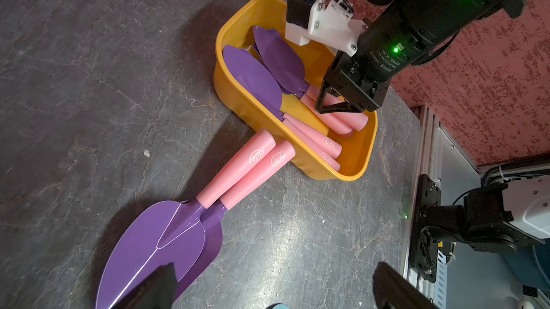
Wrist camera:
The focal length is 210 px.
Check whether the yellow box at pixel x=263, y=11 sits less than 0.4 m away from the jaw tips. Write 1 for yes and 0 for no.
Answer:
1
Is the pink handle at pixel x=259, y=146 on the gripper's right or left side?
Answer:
left
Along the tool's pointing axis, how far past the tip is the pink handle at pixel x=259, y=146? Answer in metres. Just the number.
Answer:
0.144
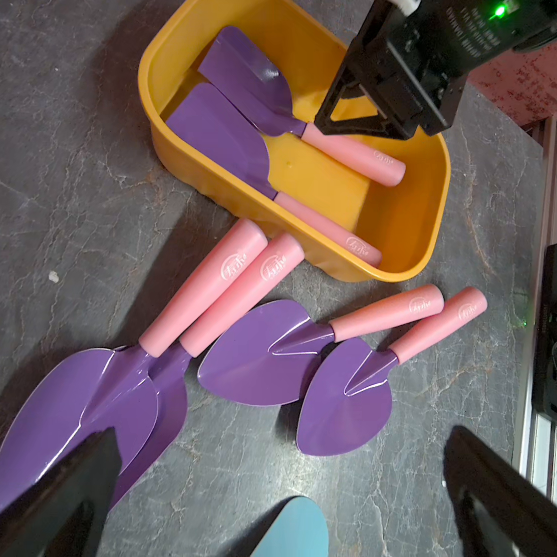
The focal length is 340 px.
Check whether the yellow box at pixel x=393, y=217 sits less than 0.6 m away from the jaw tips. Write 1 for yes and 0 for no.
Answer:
1
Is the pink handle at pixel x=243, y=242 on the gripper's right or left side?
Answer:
left
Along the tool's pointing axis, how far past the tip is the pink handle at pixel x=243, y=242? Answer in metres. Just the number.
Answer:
0.138
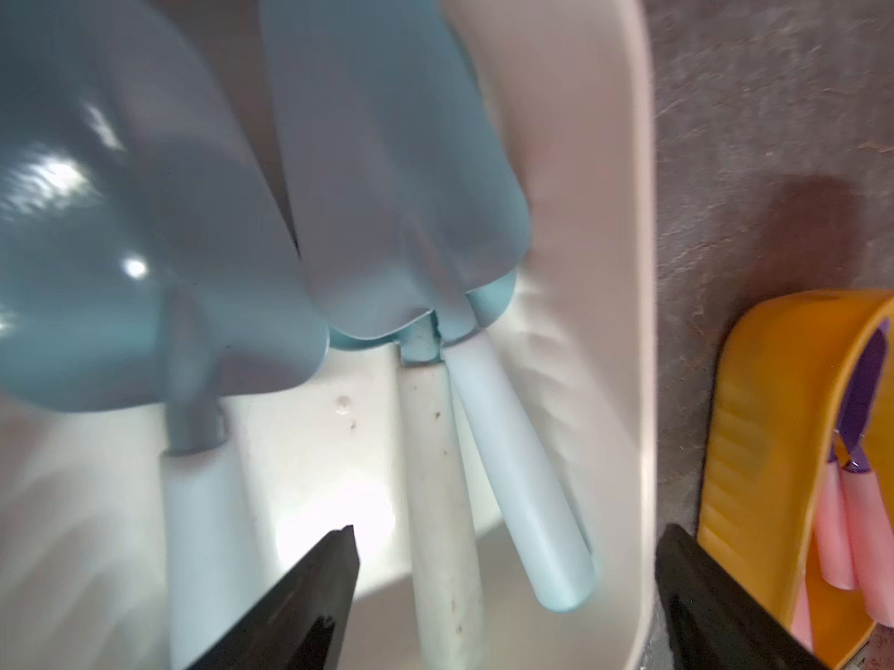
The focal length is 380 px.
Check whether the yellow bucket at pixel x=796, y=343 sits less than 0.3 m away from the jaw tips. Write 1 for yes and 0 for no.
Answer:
1
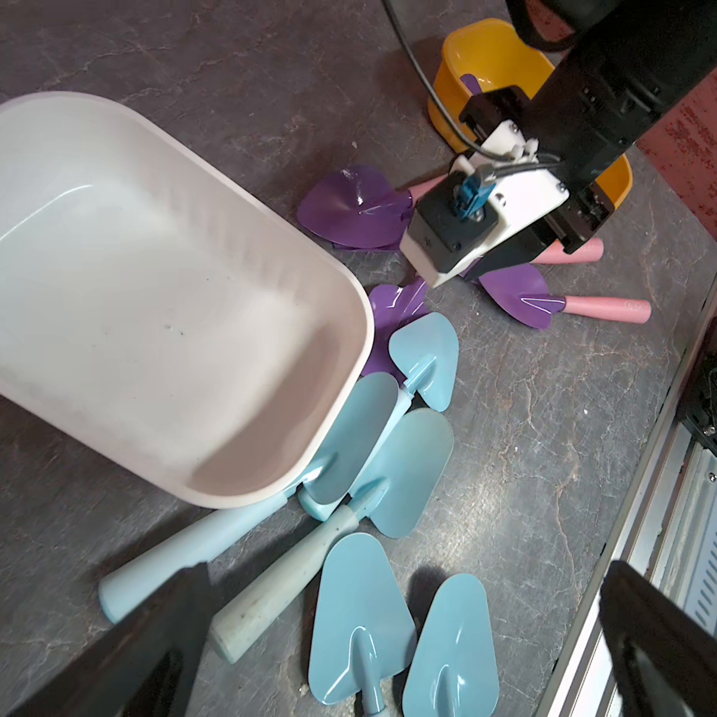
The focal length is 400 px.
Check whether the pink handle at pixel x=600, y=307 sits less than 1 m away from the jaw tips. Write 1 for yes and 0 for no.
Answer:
1
